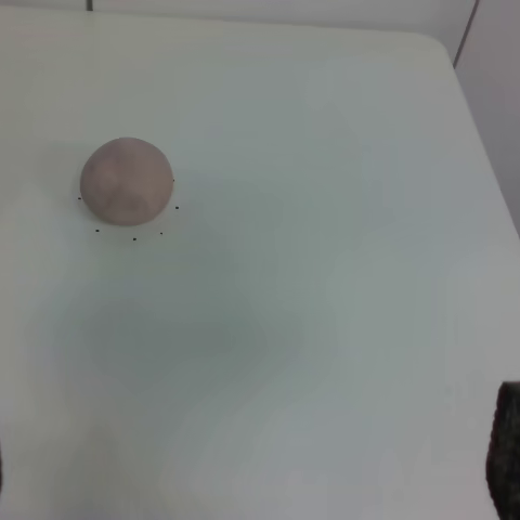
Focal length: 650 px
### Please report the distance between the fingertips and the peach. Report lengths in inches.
14.8 inches

